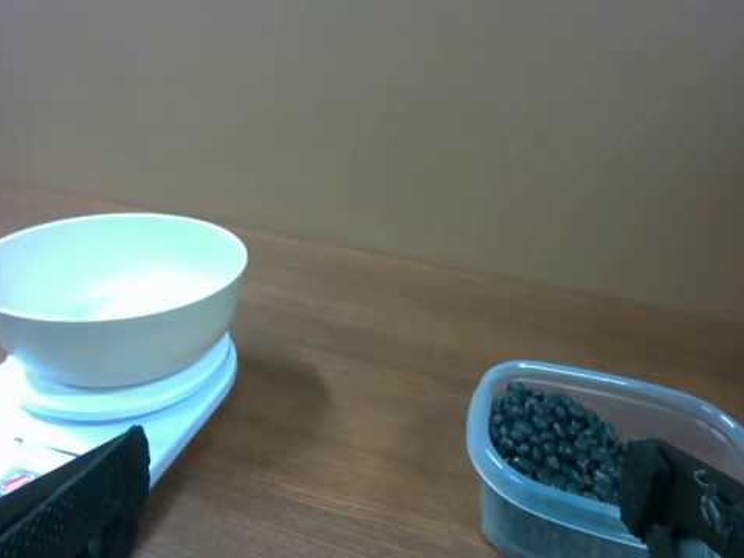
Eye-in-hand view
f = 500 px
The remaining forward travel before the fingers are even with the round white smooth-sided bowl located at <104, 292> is 28.2 centimetres.
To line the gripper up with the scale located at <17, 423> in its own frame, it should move 22.5 centimetres to the left and 13.2 centimetres down.
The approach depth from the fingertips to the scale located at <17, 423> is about 16.1 centimetres.
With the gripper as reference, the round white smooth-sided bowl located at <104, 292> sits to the left.
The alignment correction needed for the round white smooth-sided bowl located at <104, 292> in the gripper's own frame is 23.0 centimetres to the left and 10.3 centimetres down.
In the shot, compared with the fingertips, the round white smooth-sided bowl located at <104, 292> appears higher.
